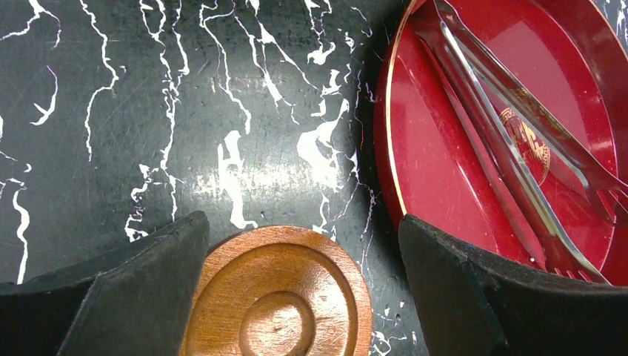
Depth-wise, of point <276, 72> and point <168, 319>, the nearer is point <168, 319>.
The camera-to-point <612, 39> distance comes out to 29.3 cm.
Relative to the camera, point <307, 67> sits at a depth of 19.5 cm.
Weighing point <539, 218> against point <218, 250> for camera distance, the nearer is point <218, 250>.
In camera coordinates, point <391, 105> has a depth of 21.1 cm.
